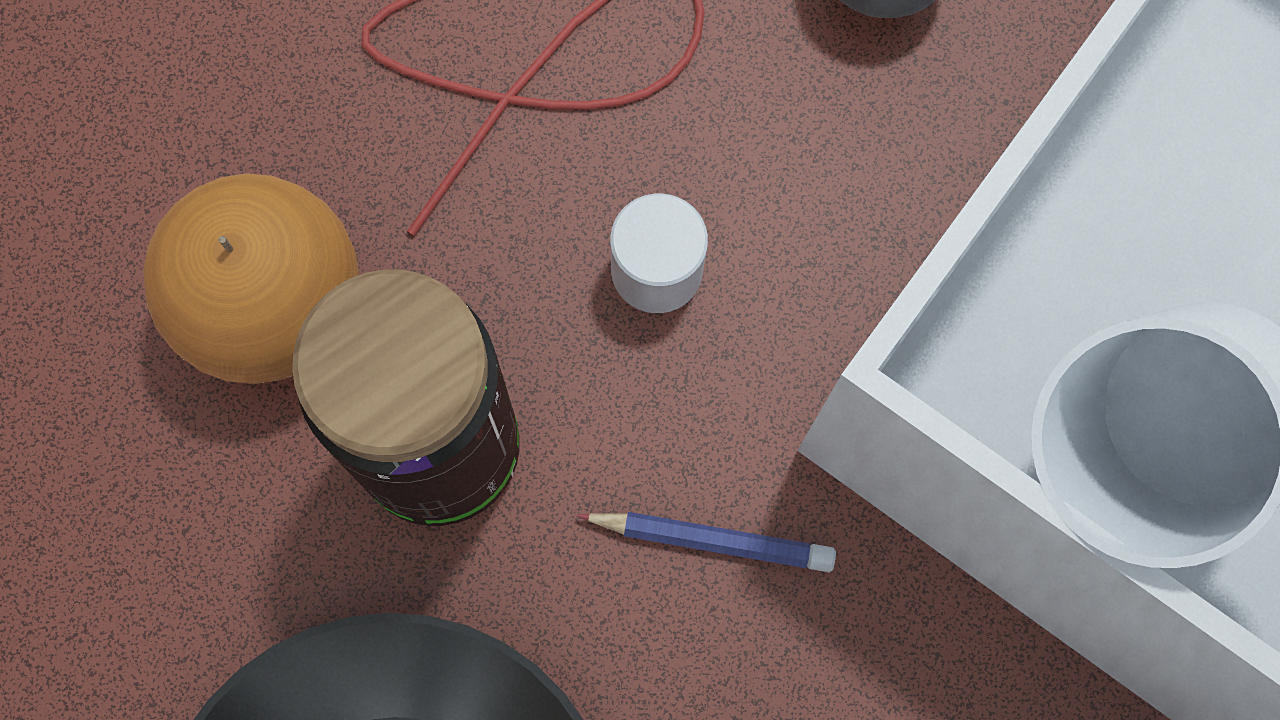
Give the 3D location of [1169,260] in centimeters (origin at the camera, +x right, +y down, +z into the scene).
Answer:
(20.3, -3.8, 60.0)

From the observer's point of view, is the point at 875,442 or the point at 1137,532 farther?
the point at 875,442

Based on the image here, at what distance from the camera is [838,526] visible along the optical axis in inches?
22.70

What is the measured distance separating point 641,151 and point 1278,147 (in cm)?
24.9

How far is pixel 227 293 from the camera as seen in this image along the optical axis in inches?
20.70

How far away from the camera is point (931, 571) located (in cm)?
57.3

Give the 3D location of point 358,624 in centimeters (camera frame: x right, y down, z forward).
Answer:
(-9.8, 9.2, 54.2)

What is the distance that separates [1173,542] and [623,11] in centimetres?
30.1

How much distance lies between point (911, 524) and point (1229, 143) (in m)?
0.20

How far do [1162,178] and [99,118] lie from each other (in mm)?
415

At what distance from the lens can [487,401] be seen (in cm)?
46.9

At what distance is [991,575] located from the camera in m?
0.55

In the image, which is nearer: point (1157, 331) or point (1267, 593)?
point (1157, 331)

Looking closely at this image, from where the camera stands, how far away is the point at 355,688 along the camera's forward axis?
55.0 cm

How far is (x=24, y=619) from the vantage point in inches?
22.23

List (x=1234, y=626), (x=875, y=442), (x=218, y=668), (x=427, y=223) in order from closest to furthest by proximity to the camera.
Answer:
(x=1234, y=626) → (x=875, y=442) → (x=218, y=668) → (x=427, y=223)

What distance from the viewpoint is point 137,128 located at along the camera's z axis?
61.1cm
